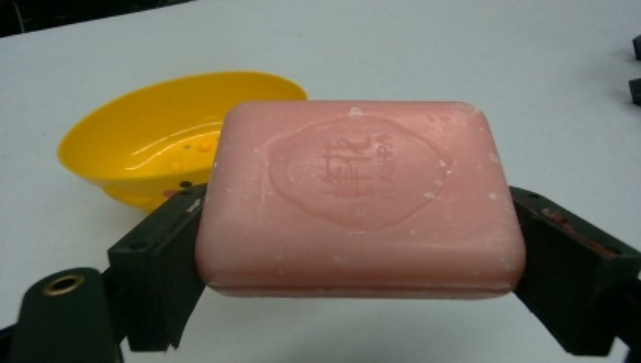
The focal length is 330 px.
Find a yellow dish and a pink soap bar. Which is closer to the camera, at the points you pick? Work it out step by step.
Yellow dish: pixel (139, 148), depth ≈ 19.4 cm
Pink soap bar: pixel (359, 207), depth ≈ 7.4 cm
Depths: 7.4 < 19.4
Closer: pink soap bar
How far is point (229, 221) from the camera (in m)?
0.07
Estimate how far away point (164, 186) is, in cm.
15.4
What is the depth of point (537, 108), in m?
0.27
